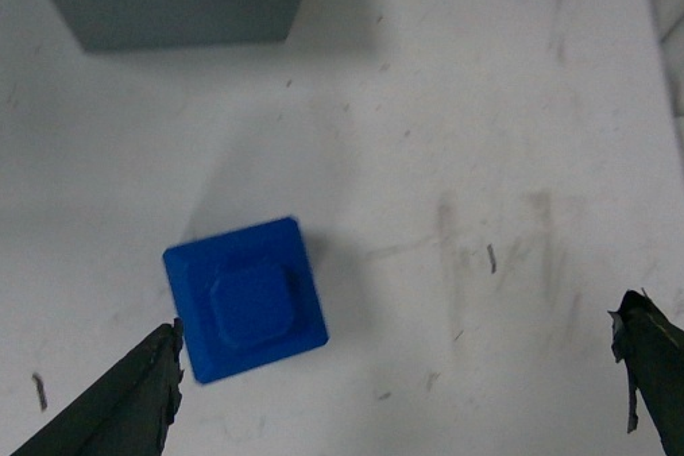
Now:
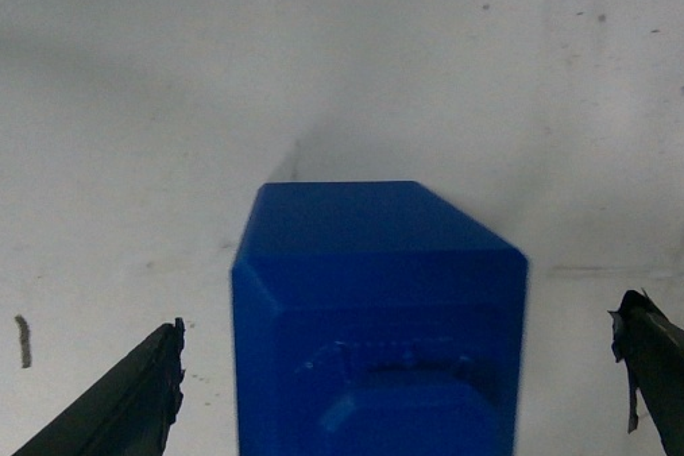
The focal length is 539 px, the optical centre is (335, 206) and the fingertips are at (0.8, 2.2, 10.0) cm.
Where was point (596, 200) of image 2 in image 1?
[379, 206]
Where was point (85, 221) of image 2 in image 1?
[68, 301]
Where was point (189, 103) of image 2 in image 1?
[120, 213]
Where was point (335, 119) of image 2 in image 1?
[208, 202]
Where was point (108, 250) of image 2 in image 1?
[86, 314]
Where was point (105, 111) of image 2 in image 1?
[67, 234]
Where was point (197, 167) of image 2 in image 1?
[133, 249]
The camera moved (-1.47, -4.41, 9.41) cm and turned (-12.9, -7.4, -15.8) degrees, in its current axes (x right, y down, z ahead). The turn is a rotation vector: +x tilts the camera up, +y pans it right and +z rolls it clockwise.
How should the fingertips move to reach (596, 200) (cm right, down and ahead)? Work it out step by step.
Same point in image 1: (379, 206)
Lens distortion: small
With the camera's turn undone = (379, 206) rotated by (12.9, 7.4, 15.8) degrees = (467, 105)
Parallax in x = 467 - 596 = -129 px
Pixels from centre = 467 - 335 = 132 px
Depth = (focal length · move right - pixels from centre · move ahead) / parallax = (539 · (-1.47) - 132 · 9.41) / (-129) = (-792.33 - 1242.12) / (-129) = -2034.45 / (-129) = 15.8 cm
Right of the camera = (x - centre x) · depth / focal length = (596 - 335) · 15.8 / 539 = 7.7 cm
Down from the camera = (y - centre y) · depth / focal length = (200 - 206) · 15.8 / 539 = -0.2 cm
From the fingertips = (right, down, depth) - fingertips = (7.7, -0.2, 15.8) - (0.8, 2.2, 10.0) = (6.9, -2.4, 5.8) cm
Between the fingers? no
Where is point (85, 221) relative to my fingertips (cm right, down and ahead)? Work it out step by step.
Same point in image 1: (68, 301)
Lens distortion: small
With the camera's turn undone = (68, 301) rotated by (12.9, 7.4, 15.8) degrees = (151, 115)
Parallax in y = 115 - 221 = -106 px
Pixels from centre = 115 - 206 = -91 px
Depth = (focal length · move down - pixels from centre · move ahead) / parallax = (539 · (-4.41) - (-91) · 9.41) / (-106) = (-2376.99 - (-856.31)) / (-106) = -1520.68 / (-106) = 14.3 cm
Right of the camera = (x - centre x) · depth / focal length = (85 - 335) · 14.3 / 539 = -6.6 cm
Down from the camera = (y - centre y) · depth / focal length = (221 - 206) · 14.3 / 539 = 0.4 cm
From the fingertips = (right, down, depth) - fingertips = (-6.6, 0.4, 14.3) - (0.8, 2.2, 10.0) = (-7.4, -1.8, 4.3) cm
Between the fingers? no
